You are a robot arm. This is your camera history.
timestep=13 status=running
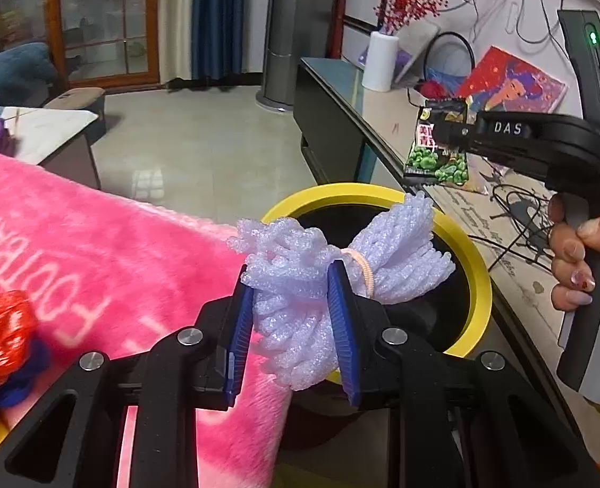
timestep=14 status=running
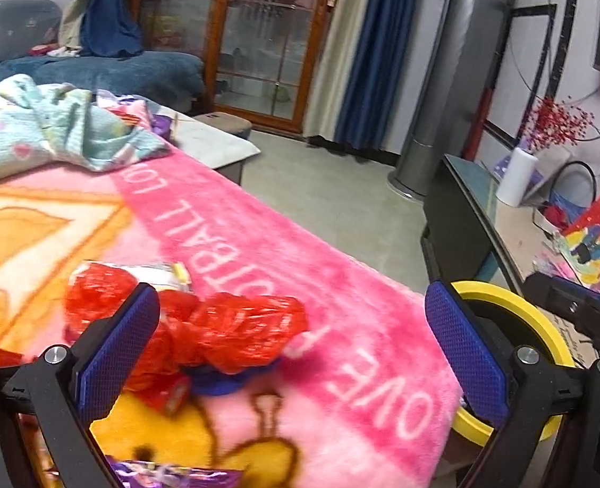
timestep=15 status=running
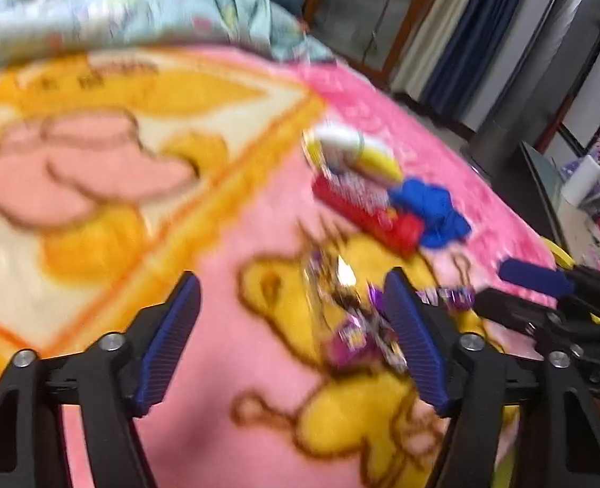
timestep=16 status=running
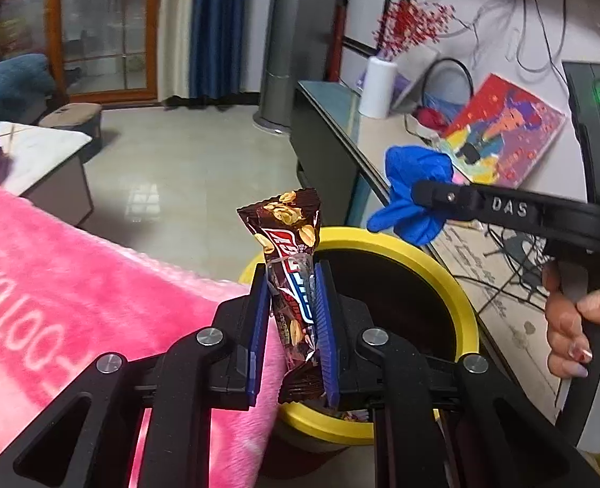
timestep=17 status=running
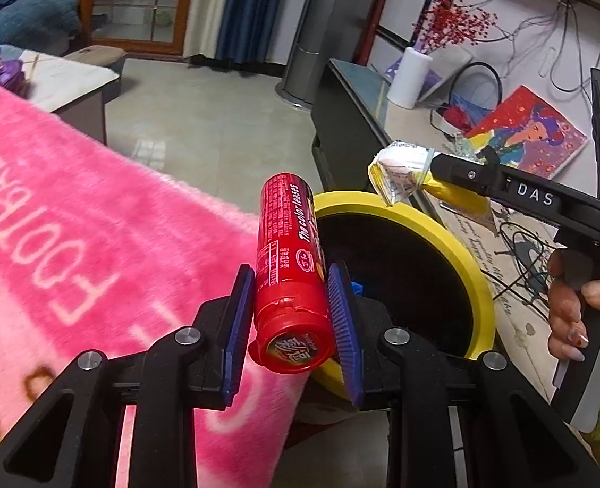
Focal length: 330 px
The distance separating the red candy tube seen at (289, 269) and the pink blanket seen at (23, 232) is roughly 21.8cm.
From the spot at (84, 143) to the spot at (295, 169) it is 111.4cm.
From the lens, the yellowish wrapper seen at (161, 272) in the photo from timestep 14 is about 24.8cm away.
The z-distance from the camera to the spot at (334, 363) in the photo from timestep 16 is 7.5cm.
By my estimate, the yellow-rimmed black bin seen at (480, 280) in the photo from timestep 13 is 33.1cm from the camera.
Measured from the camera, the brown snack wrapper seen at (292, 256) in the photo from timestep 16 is 11.6cm away.
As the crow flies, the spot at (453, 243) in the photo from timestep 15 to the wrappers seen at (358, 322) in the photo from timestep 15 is 16.7cm.
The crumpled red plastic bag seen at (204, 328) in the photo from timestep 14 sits 18.4cm from the camera.
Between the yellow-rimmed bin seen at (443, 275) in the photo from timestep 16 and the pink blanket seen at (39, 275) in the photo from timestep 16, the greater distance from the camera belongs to the yellow-rimmed bin.
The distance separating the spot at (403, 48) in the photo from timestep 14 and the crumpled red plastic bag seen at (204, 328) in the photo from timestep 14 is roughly 210.3cm.
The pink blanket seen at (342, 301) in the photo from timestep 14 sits 31.2cm from the camera.
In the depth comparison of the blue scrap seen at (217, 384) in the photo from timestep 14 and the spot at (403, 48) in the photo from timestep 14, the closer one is the blue scrap seen at (217, 384) in the photo from timestep 14.
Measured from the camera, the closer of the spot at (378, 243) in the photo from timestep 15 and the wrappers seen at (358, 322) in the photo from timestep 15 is the wrappers seen at (358, 322) in the photo from timestep 15.
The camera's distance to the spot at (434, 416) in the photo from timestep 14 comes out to 22.0cm.
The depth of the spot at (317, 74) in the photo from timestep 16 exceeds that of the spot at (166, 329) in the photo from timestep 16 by 148.4cm.
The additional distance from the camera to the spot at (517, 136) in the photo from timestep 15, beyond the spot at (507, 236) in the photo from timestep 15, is 126.4cm.
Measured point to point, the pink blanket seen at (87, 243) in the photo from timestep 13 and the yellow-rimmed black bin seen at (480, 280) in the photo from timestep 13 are 40.3cm apart.
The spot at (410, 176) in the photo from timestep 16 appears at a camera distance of 22.8cm.
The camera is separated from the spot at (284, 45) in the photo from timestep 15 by 43.8cm.
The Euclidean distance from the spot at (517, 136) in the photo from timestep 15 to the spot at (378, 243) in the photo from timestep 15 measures 195.0cm.
